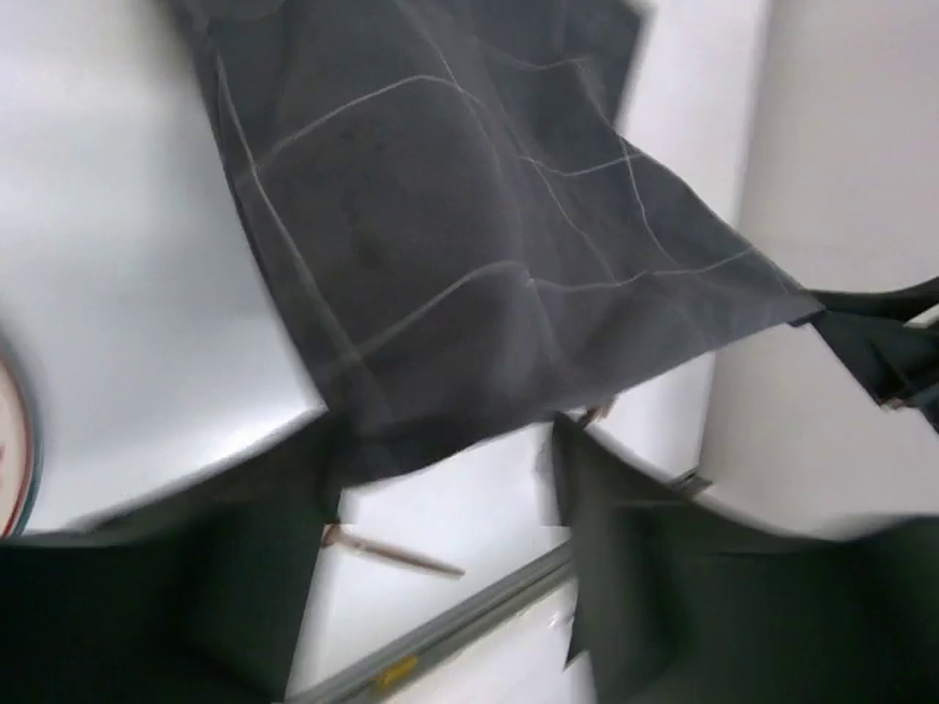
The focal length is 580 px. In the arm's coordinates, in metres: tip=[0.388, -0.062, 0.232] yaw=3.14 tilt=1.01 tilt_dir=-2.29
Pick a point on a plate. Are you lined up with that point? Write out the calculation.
Plate: at (12, 455)
Going straight down, the gripper lands at: (163, 334)
Error right in the picture ≈ -0.069 m
Error up in the picture ≈ -0.044 m
Picture right, in the arm's axes = (cos(yaw), sin(yaw)) = (cos(3.14), sin(3.14)) = (-1.000, 0.002)
Picture up, in the arm's axes = (-sin(yaw), cos(yaw)) = (-0.002, -1.000)
Move = error right × picture right + error up × picture up = -0.069 × (-1.000, 0.002) + (-0.044) × (-0.002, -1.000) = (0.069, 0.044) m
New position = tip + move = (0.388, -0.062) + (0.069, 0.044) = (0.457, -0.018) m
Length of the move = √(0.069² + 0.044²) = 0.082 m
Lined up (within 0.02 m)? 0.082 ≥ 0.02, so no
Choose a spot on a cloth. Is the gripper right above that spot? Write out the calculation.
Cloth: at (457, 264)
Going straight down, the gripper lands at: (163, 334)
Error right in the picture ≈ 0.035 m
Error up in the picture ≈ 0.038 m
Picture right, in the arm's axes = (cos(yaw), sin(yaw)) = (cos(3.14), sin(3.14)) = (-1.000, 0.002)
Picture up, in the arm's axes = (-sin(yaw), cos(yaw)) = (-0.002, -1.000)
Move = error right × picture right + error up × picture up = 0.035 × (-1.000, 0.002) + 0.038 × (-0.002, -1.000) = (-0.035, -0.038) m
New position = tip + move = (0.388, -0.062) + (-0.035, -0.038) = (0.353, -0.100) m
Length of the move = √((-0.035)² + (-0.038)²) = 0.052 m
Lined up (within 0.02 m)? 0.052 ≥ 0.02, so no
